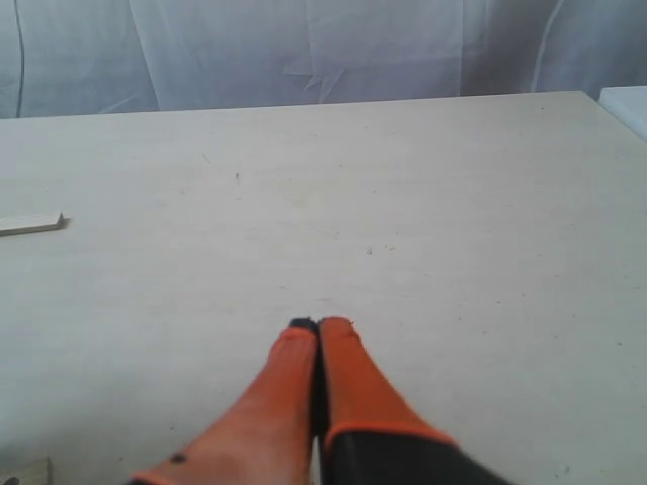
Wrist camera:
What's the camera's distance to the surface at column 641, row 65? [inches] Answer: 29.1
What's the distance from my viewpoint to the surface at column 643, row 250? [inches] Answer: 15.8
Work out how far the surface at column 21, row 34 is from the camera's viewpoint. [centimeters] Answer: 71.9
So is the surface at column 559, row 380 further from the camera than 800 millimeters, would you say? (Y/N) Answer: N
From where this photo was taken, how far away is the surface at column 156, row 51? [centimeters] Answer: 73.4
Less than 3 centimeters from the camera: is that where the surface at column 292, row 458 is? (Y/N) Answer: N
